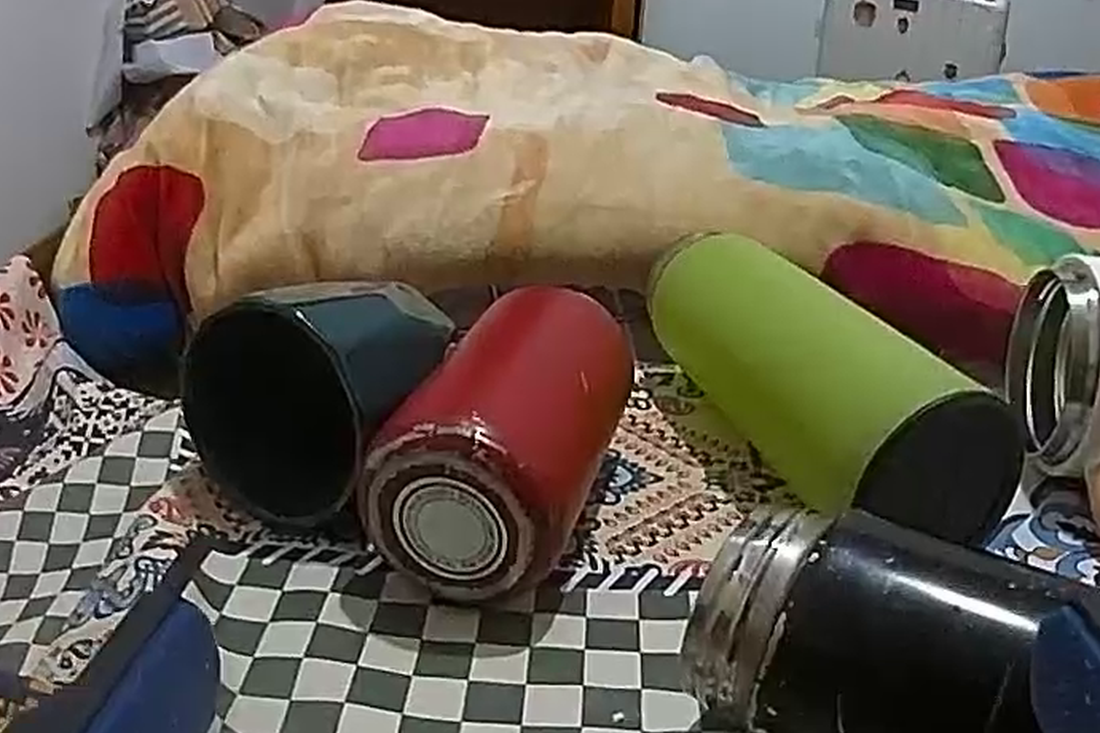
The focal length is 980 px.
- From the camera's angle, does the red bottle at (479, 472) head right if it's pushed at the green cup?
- yes
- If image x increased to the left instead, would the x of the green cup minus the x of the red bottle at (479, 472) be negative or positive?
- negative
